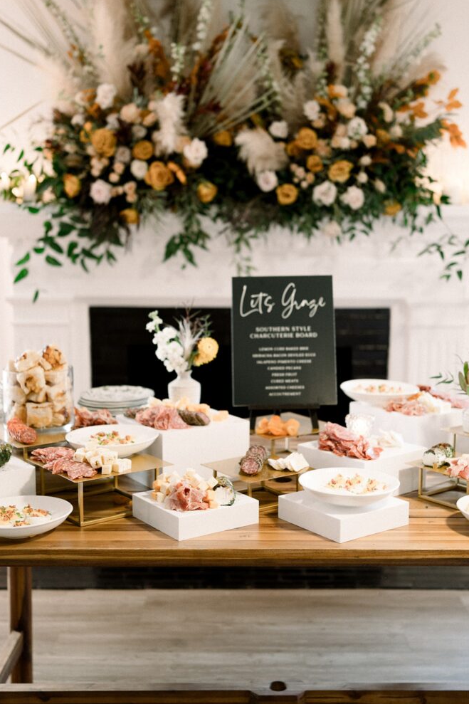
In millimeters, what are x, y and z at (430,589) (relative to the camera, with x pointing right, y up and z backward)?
(820, -995, -3315)

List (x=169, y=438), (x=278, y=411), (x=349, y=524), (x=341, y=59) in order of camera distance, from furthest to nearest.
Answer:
(x=341, y=59)
(x=278, y=411)
(x=169, y=438)
(x=349, y=524)

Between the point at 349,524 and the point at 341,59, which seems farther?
the point at 341,59

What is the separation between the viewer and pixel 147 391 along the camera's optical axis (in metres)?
2.45

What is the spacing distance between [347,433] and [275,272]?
2326 mm

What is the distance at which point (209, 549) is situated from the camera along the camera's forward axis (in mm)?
1498

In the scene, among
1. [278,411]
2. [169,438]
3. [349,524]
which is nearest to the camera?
[349,524]

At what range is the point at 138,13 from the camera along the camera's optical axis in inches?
150

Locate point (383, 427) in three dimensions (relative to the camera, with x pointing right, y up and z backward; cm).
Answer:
(40, -20, -213)

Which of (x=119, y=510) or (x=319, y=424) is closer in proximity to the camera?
(x=119, y=510)

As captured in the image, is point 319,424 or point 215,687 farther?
point 319,424

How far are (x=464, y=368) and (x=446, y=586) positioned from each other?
162 centimetres

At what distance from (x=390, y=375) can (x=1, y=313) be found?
2.13m

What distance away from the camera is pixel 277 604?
3.20 meters

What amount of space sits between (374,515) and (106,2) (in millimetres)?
3056

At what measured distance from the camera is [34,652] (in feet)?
9.13

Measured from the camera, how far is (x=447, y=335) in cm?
418

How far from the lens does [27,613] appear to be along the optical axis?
2485mm

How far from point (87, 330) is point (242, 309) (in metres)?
2.31

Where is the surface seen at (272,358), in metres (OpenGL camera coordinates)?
(0.10, -0.02, -2.08)

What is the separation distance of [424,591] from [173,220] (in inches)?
83.6

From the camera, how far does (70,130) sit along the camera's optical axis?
3897 millimetres

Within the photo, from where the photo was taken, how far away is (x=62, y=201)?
3.92 meters
